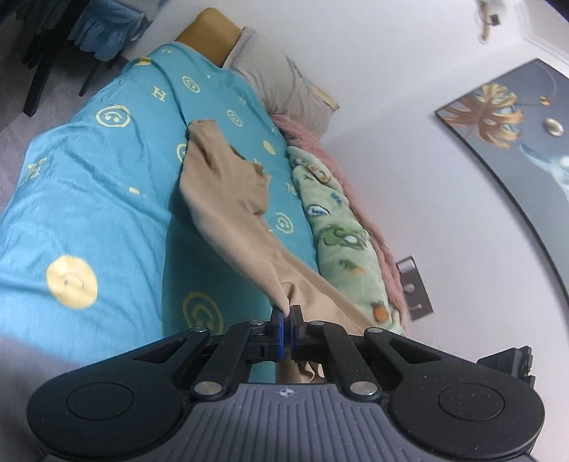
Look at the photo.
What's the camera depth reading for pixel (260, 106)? About 100.2 centimeters.
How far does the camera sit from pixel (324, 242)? Estimated at 82.2 centimeters.
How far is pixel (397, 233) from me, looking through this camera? Somewhere near 107.8 centimeters.
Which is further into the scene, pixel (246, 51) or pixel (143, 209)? The farther one is pixel (246, 51).
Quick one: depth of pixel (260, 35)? Roughly 90.3 centimeters.
